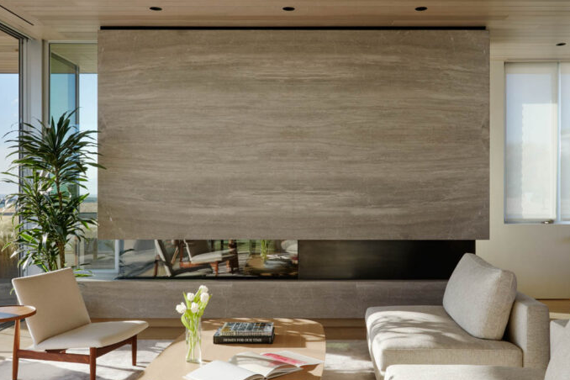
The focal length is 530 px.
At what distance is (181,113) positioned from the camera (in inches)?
199

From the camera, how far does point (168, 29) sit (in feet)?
16.8

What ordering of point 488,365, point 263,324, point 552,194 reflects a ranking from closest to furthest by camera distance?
point 488,365 < point 263,324 < point 552,194

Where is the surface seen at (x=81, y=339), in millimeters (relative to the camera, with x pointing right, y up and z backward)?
(-1275, -937, -3346)

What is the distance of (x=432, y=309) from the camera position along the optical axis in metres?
3.85

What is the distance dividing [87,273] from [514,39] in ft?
16.2

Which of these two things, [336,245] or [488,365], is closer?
[488,365]

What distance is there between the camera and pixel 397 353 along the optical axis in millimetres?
2973

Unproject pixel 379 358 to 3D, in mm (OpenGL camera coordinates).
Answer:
(538, -960, -3030)

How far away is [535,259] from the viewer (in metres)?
6.23

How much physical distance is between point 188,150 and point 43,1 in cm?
173

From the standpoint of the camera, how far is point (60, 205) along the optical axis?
4.88 m

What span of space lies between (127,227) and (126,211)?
153 mm

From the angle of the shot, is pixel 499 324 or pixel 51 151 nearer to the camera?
pixel 499 324

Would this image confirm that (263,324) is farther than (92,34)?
No

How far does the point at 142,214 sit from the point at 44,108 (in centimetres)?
159

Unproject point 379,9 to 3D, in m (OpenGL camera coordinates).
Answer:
(0.82, 1.56, -4.60)

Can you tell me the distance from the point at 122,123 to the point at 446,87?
3.10m

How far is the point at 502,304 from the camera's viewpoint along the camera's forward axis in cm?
308

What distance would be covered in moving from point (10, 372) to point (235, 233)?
216 centimetres

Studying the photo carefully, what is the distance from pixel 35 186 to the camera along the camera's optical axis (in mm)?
4866

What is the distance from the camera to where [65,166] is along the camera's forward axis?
198 inches

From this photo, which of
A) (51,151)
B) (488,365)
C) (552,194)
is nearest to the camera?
(488,365)
